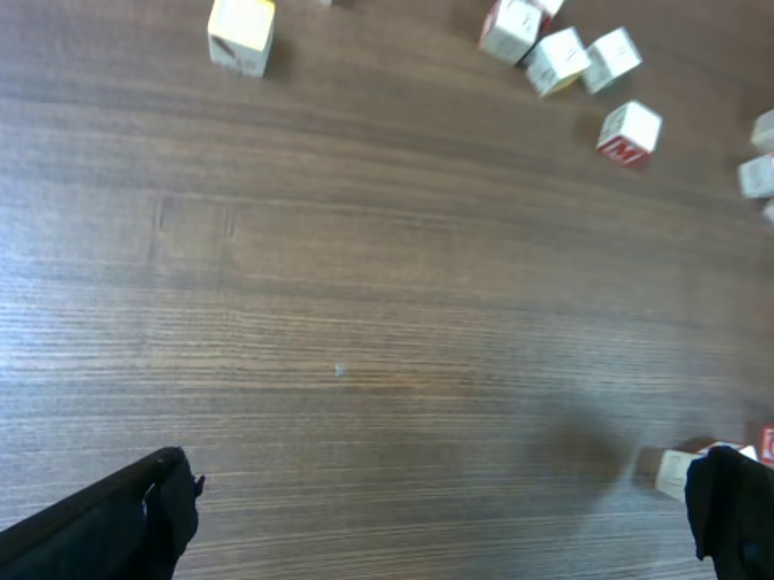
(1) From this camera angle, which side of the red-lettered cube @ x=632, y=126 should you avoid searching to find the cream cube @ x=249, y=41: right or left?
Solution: right
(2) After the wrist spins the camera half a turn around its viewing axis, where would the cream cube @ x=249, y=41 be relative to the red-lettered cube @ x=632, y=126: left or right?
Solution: right
